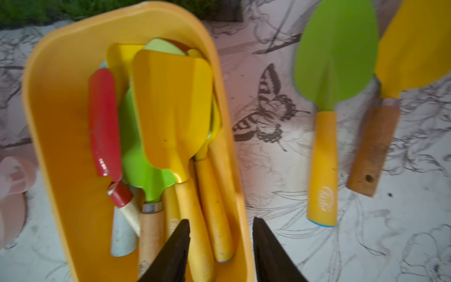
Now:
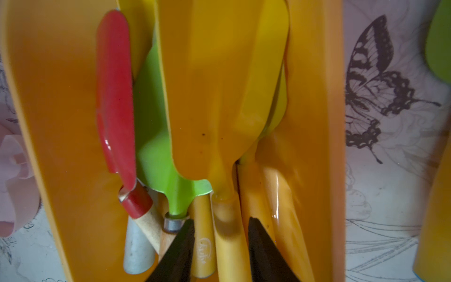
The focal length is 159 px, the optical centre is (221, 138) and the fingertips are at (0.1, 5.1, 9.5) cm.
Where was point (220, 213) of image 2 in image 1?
[180, 191]
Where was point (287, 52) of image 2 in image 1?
[215, 89]
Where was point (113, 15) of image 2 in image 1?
[103, 71]
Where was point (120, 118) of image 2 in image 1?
[109, 135]
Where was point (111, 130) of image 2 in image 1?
[102, 142]
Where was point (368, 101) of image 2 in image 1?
[272, 113]
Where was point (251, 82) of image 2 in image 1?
[193, 107]
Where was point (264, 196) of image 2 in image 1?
[214, 182]
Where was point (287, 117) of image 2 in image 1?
[223, 125]
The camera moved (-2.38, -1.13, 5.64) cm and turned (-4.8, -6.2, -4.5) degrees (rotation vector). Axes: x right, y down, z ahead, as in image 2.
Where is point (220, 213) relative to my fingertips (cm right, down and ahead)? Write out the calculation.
In image 1: (180, 191)
Lens distortion: small
Corrected for the turn = (180, 191) rotated by (4.8, 6.2, 4.5) degrees = (195, 173)
Shift in y = 173 - 213 = -40 px
Pixels from centre = 173 - 138 = 35 px
Depth = (focal length × move down - pixels from centre × move ahead) / shift = (159 × (-1.13) - 35 × 5.64) / (-40) = (-179.67 - 197.4) / (-40) = -377.07 / (-40) = 9.4 cm
Right of the camera ≈ -0.1 cm
Down from the camera ≈ 4.2 cm
Offset = (right, down, depth) - fingertips = (-0.1, 4.2, 9.4) - (0.1, 5.1, 9.5) = (-0.2, -0.9, -0.1) cm
Between the fingers? yes
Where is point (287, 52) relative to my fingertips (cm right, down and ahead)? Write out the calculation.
In image 1: (215, 89)
Lens distortion: small
Corrected for the turn = (215, 89) rotated by (4.8, 6.2, 4.5) degrees = (237, 74)
Shift in x = 237 - 287 = -50 px
Pixels from centre = 237 - 221 = 16 px
Depth = (focal length × move right - pixels from centre × move ahead) / shift = (159 × (-2.38) - 16 × 5.64) / (-50) = (-378.42 - 90.24) / (-50) = -468.66 / (-50) = 9.4 cm
Right of the camera ≈ 3.9 cm
Down from the camera ≈ -4.7 cm
Offset = (right, down, depth) - fingertips = (3.9, -4.7, 9.4) - (0.1, 5.1, 9.5) = (3.8, -9.8, -0.1) cm
Between the fingers? no
